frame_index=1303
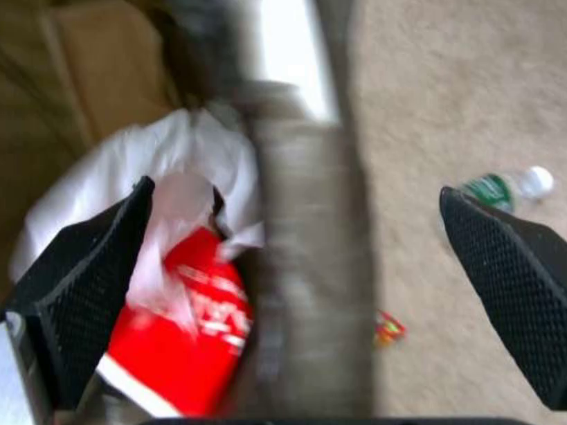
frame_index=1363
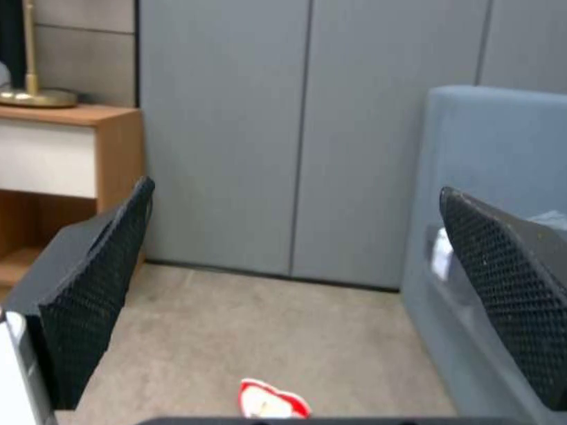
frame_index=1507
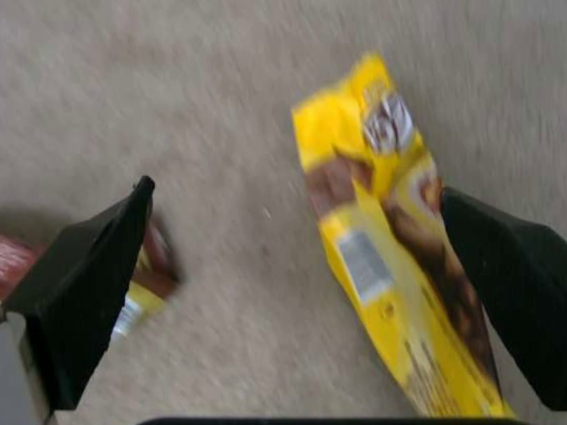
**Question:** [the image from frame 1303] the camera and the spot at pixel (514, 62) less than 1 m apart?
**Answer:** yes

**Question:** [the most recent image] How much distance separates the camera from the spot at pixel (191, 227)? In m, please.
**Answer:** about 0.174 m

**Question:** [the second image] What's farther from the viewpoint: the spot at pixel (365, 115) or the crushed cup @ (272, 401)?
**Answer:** the spot at pixel (365, 115)

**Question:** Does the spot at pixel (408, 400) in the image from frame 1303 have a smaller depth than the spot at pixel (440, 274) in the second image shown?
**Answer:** yes

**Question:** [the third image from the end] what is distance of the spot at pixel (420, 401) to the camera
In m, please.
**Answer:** about 0.380 m

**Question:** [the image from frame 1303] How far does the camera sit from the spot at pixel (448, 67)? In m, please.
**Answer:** about 0.575 m

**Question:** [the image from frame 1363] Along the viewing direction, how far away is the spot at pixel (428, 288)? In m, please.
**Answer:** about 0.995 m

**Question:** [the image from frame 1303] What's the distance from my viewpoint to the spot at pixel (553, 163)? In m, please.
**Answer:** about 0.506 m

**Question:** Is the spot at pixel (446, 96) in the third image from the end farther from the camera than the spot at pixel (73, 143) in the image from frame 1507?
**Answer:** yes

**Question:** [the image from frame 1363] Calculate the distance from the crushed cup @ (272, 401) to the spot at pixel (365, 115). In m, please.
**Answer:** about 0.746 m

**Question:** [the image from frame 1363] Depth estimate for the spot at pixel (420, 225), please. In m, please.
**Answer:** about 1.077 m

